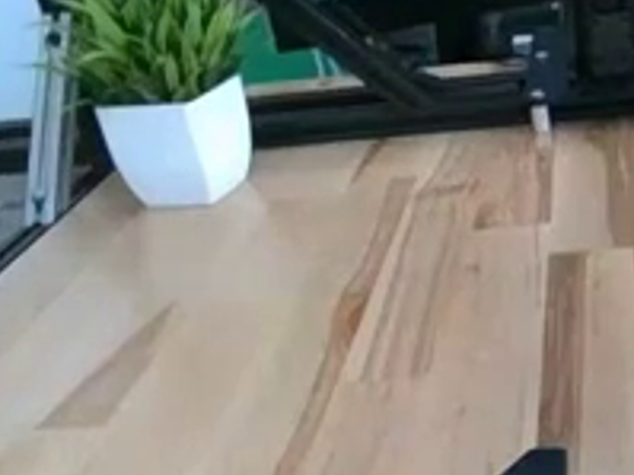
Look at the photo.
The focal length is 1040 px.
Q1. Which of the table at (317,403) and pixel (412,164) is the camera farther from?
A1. Pixel (412,164).

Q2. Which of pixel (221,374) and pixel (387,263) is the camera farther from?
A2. Pixel (387,263).

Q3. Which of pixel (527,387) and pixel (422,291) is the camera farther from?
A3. Pixel (422,291).

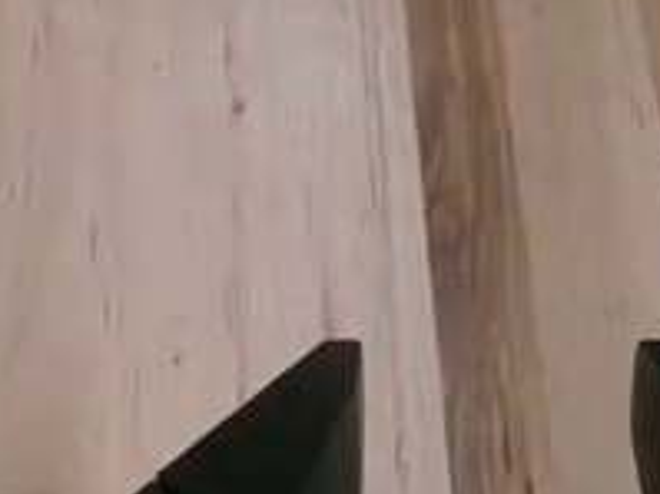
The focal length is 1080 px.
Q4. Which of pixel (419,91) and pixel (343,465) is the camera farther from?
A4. Pixel (419,91).

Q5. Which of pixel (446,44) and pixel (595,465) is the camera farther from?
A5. Pixel (446,44).

